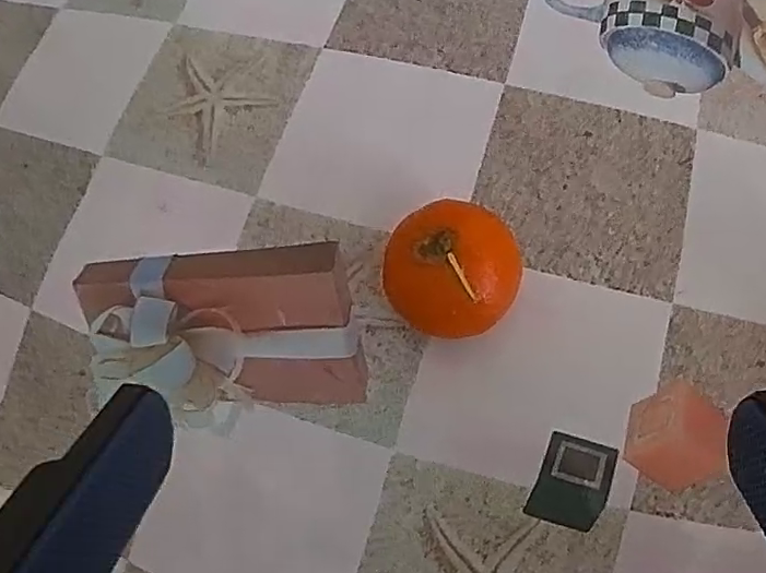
How far should the jaws open to grab the lone orange located at x=450, y=283? Answer in centimeters.

3.7cm

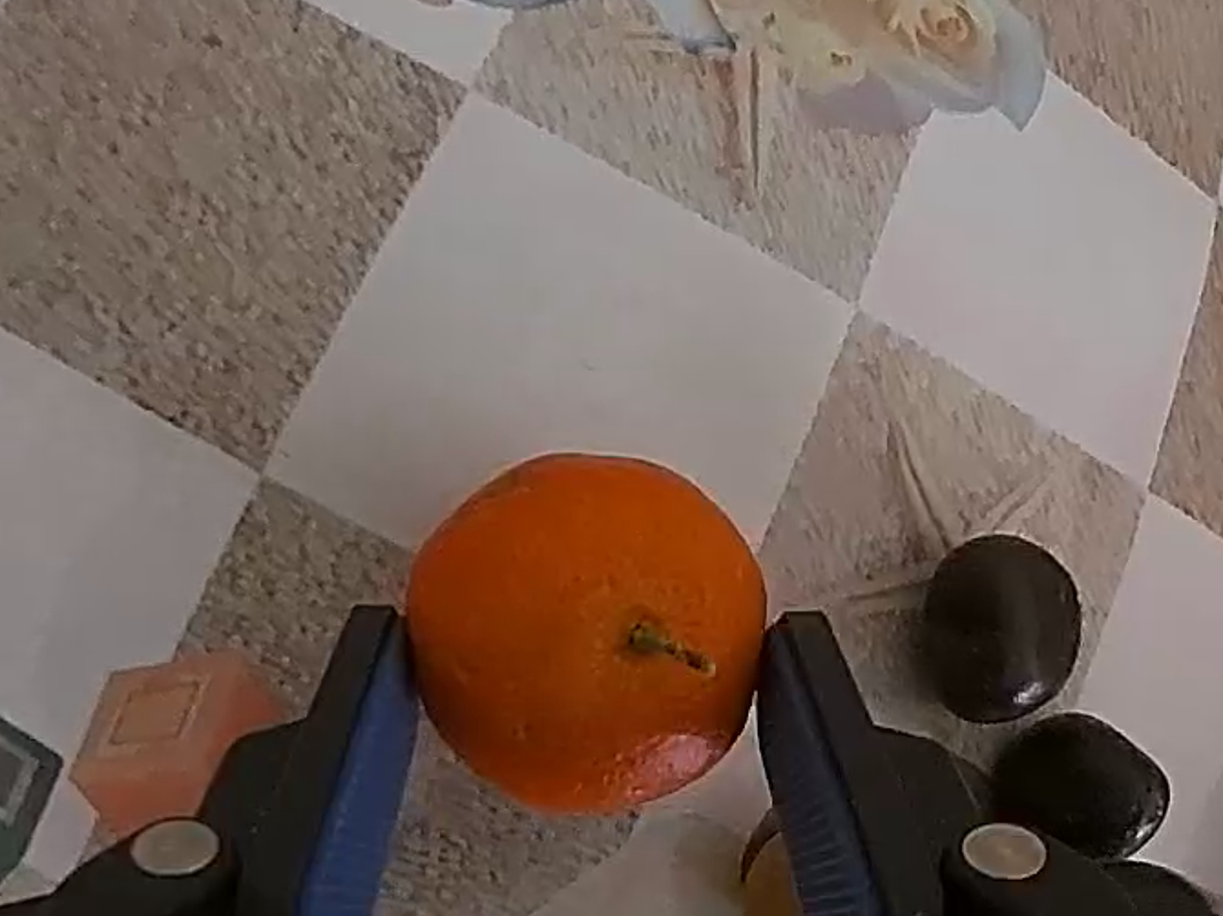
How far should the jaws open to grab the orange located at x=585, y=630? Answer in centimeters.

3.6cm

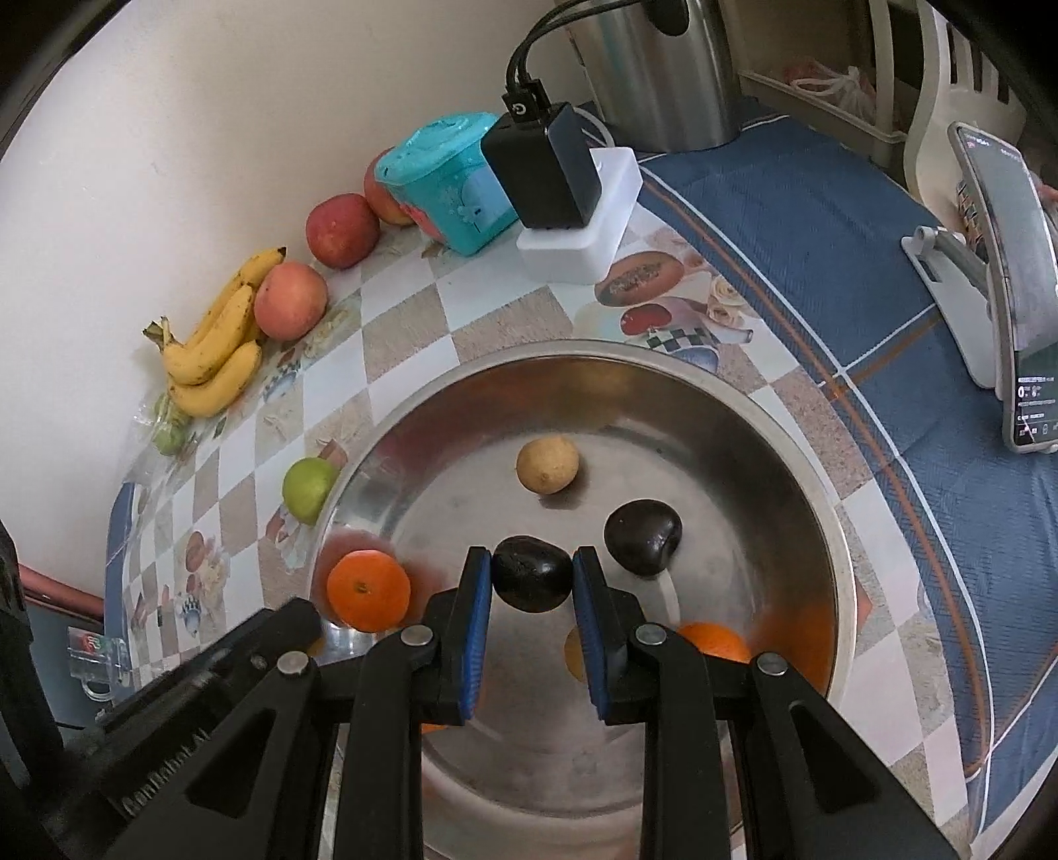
How far should the jaws open to grab the tan fruit located at x=547, y=465? Answer in centimeters.

2.7cm

